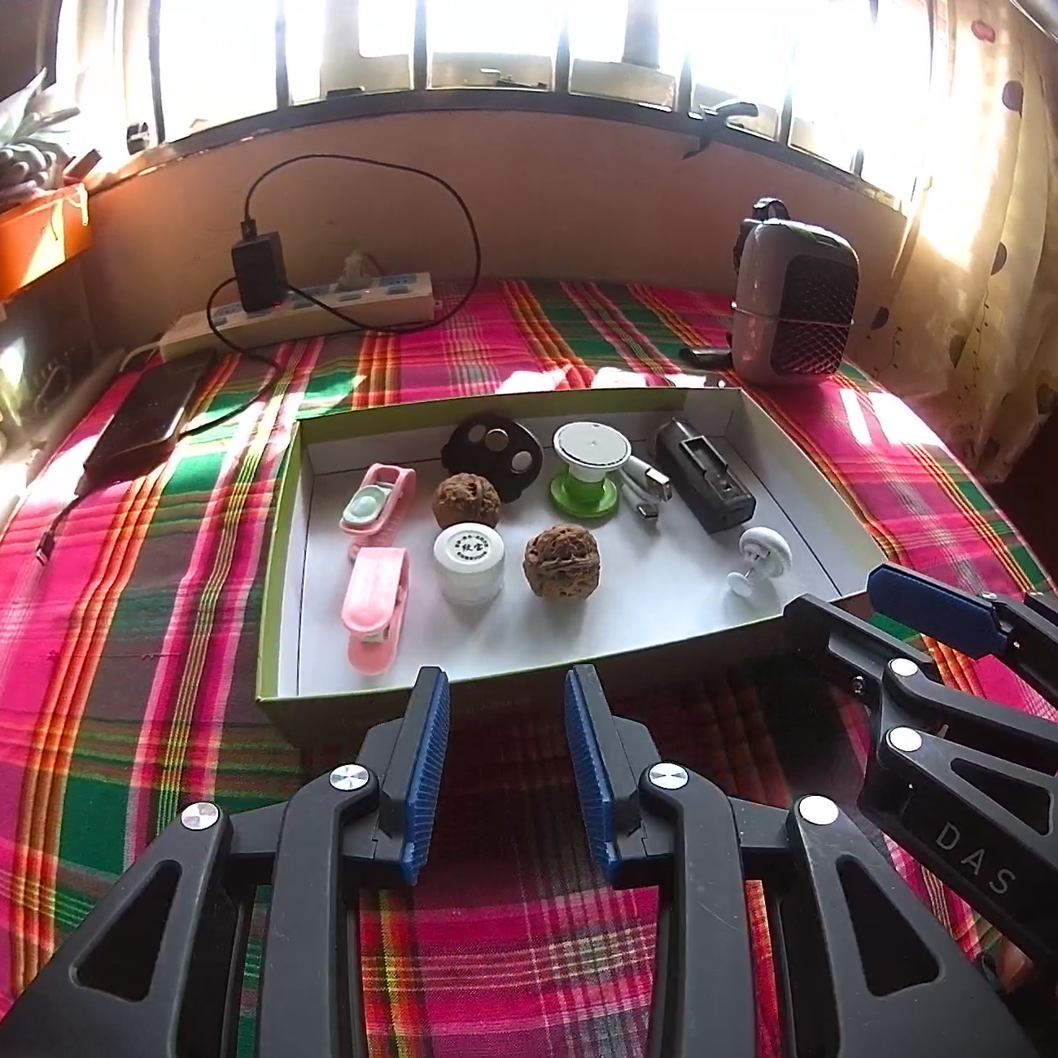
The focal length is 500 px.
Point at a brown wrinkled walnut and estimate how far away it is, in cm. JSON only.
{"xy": [561, 560], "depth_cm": 17.3}
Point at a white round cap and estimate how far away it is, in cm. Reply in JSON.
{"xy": [465, 553], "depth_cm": 18.3}
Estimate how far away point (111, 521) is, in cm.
21.8
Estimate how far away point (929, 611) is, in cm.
11.9
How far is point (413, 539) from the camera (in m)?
0.212
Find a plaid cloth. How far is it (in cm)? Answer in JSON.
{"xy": [95, 703], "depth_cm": 14.9}
